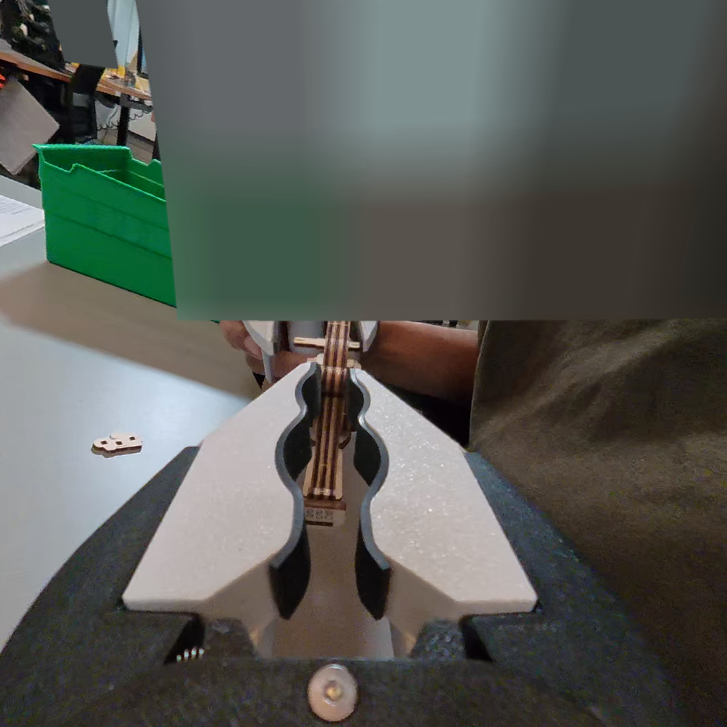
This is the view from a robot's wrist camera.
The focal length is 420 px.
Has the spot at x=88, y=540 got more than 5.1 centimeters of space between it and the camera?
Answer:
yes
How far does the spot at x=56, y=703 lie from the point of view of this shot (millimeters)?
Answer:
The spot at x=56, y=703 sits about 46 millimeters away.
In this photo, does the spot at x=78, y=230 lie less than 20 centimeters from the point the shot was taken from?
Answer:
no
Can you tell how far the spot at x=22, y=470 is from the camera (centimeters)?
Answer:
20.3 centimeters from the camera.
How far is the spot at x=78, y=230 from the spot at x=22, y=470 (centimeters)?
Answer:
The distance is about 28.3 centimeters.
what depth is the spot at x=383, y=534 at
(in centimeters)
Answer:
Somewhere near 7.2 centimeters.
